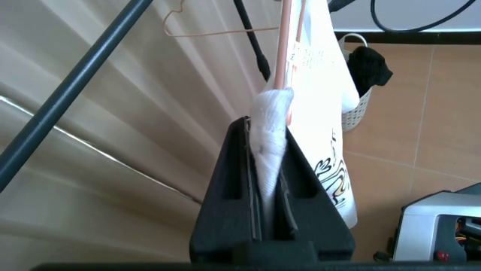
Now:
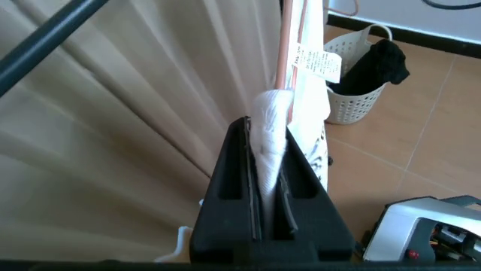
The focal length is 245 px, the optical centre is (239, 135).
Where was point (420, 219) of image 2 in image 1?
[440, 216]
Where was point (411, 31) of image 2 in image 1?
[385, 32]
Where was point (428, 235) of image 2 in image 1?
[452, 231]
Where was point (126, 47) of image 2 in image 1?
[116, 110]
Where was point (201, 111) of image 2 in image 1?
[199, 151]
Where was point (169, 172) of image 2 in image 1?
[179, 217]
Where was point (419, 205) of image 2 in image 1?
[436, 202]
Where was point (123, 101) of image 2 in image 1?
[122, 160]
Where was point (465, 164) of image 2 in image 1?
[471, 149]
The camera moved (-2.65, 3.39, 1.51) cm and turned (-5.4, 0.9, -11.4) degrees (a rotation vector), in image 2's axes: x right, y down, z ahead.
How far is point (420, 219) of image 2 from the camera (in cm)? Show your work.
Same point in image 1: (440, 216)
Lens distortion: small
With the camera's turn undone = (440, 216) rotated by (5.4, -0.9, 11.4) degrees = (410, 226)
Disparity in x = 410 - 420 = -10 px
Pixels from centre = 410 - 239 = 171 px
Depth = (focal length * move right - pixels from centre * move ahead) / disparity = (245 * (-2.65) - 171 * 1.51) / (-10) = (-649.25 - 258.21) / (-10) = -907.46 / (-10) = 90.7 cm
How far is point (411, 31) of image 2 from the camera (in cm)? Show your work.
Same point in image 1: (385, 32)
Lens distortion: small
With the camera's turn undone = (385, 32) rotated by (5.4, -0.9, 11.4) degrees = (406, 37)
Disparity in y = 37 - 31 = 6 px, too small to triangulate
Depth by eye ~ 149.1 cm
